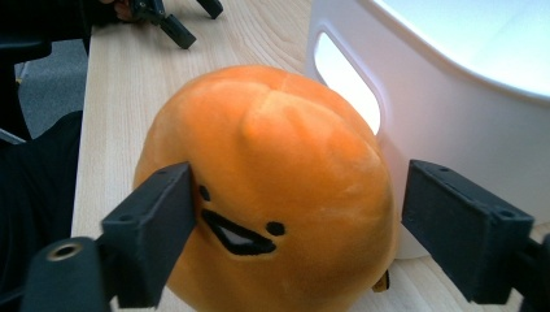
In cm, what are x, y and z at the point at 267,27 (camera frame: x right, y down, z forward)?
(-1.0, -18.6, 41.0)

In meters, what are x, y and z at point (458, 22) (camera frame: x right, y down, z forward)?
(0.171, -0.123, 0.260)

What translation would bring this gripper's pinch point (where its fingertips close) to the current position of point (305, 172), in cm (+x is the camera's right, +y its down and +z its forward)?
(-0.1, -0.2, -3.6)

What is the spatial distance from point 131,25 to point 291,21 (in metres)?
0.23

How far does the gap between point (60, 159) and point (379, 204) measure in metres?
0.36

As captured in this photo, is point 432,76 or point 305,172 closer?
point 305,172

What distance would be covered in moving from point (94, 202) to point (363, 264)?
0.696 feet

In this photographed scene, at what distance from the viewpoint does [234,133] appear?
0.261 feet

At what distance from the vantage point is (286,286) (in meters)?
0.08

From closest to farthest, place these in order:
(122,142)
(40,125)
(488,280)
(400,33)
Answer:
1. (488,280)
2. (400,33)
3. (122,142)
4. (40,125)

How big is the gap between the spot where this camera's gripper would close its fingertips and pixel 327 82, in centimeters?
9.4

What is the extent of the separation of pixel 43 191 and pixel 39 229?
0.04 meters

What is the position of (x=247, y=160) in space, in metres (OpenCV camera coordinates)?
(-0.008, 0.001, 0.078)

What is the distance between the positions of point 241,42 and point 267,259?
0.35 m

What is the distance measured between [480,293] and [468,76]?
6.2cm

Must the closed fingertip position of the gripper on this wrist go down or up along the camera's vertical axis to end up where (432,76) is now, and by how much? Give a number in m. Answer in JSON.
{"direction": "up", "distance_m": 0.035}

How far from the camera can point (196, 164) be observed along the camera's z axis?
0.279ft

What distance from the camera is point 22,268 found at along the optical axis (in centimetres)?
25.8

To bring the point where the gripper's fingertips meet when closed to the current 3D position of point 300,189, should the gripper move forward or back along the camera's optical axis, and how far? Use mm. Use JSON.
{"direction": "back", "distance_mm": 35}

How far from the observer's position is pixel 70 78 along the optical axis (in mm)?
1224

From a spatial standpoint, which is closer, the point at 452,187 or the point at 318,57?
the point at 452,187

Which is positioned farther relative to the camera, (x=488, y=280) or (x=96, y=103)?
(x=96, y=103)

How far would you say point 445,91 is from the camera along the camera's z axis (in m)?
0.10

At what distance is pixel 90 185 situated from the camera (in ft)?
0.74

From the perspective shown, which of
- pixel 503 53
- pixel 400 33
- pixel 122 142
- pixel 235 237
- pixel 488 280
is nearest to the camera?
pixel 488 280

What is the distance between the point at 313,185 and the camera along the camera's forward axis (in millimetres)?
77

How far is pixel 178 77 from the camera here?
1.062 ft
